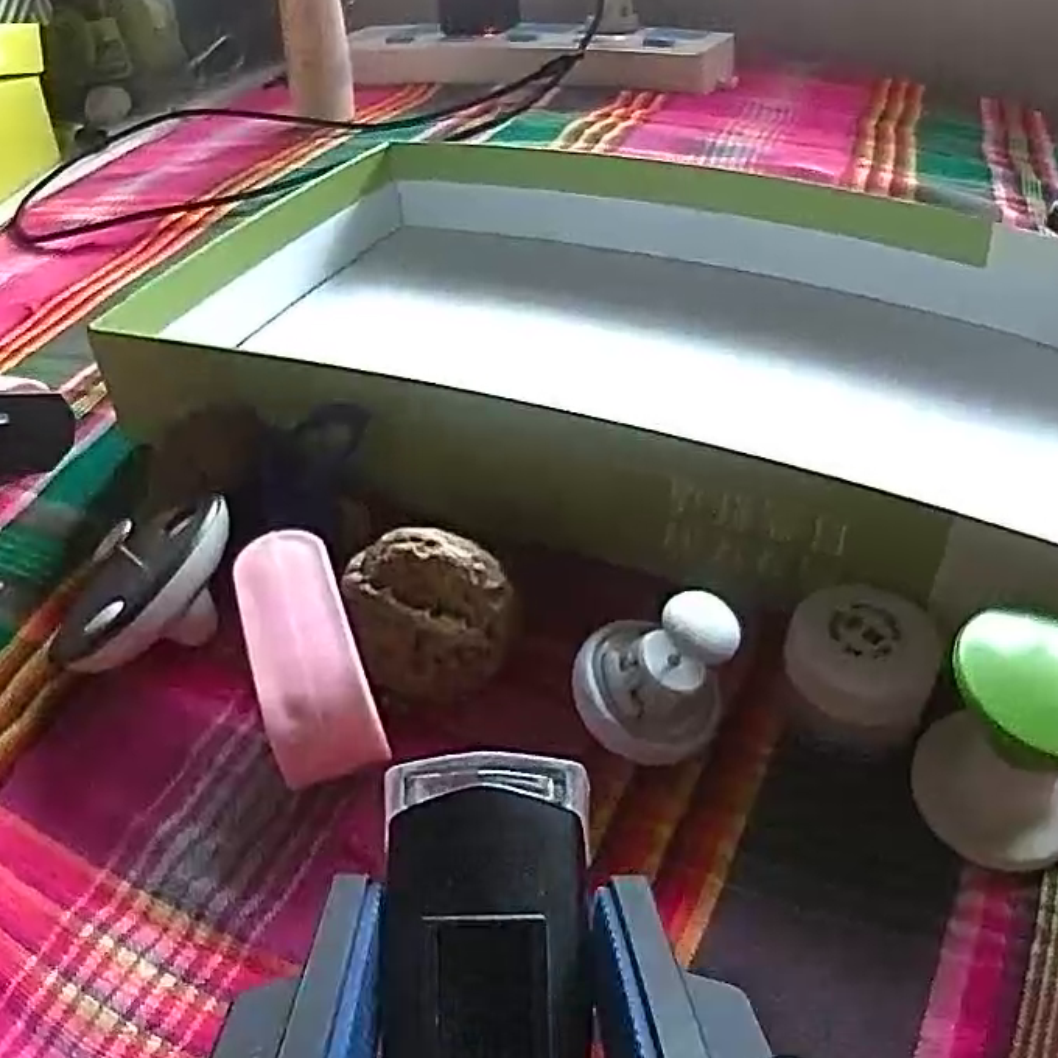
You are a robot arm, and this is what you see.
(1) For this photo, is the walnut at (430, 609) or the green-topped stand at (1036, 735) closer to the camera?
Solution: The green-topped stand
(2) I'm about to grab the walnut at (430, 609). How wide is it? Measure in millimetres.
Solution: 28mm
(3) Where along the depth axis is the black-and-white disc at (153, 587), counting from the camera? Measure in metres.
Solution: 0.170m
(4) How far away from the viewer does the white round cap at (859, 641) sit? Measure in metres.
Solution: 0.150m
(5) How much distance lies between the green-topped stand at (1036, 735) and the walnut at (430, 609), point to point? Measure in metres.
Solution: 0.099m
